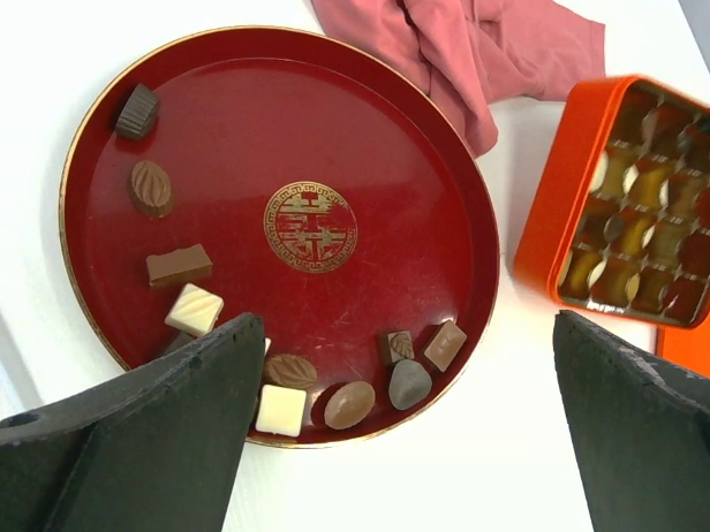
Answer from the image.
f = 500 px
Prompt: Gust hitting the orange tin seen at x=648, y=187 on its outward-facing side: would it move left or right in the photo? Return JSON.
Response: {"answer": "left"}

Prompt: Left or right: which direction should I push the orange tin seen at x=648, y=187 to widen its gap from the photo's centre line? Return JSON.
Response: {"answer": "right"}

